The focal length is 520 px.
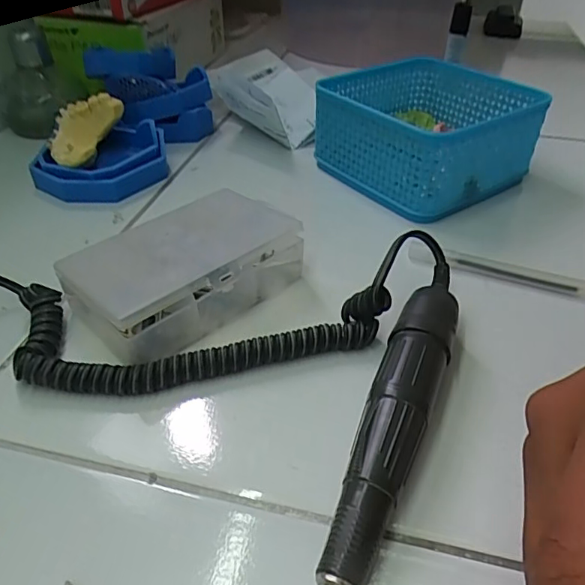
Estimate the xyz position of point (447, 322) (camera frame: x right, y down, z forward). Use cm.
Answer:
(7.2, 1.4, 24.1)

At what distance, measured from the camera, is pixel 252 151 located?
432 millimetres

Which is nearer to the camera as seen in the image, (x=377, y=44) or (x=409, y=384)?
(x=409, y=384)

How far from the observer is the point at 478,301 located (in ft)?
0.959

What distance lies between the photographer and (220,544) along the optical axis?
0.188 m

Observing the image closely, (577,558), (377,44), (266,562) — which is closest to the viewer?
(577,558)

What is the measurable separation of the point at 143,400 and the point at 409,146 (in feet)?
0.720

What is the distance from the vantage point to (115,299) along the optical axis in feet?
0.776

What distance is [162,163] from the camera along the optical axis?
39.4cm

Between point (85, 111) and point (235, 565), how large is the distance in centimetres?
34.1

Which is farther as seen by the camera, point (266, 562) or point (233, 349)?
point (233, 349)

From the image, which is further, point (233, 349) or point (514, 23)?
point (514, 23)

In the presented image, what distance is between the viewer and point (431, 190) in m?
0.339

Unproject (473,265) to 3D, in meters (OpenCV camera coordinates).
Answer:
(0.109, -0.017, 0.311)

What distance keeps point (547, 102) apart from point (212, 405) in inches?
12.26

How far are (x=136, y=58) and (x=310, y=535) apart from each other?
0.386m

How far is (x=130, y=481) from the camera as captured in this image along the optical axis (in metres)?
0.208

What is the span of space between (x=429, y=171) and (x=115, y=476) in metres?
0.251

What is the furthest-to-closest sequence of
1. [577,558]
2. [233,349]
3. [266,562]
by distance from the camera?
[233,349] → [266,562] → [577,558]

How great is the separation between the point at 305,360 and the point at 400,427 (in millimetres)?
69

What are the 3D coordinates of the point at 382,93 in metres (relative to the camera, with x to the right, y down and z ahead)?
(0.075, -0.168, 0.434)

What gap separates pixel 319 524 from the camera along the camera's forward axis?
0.194m

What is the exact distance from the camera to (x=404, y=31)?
25.80 inches
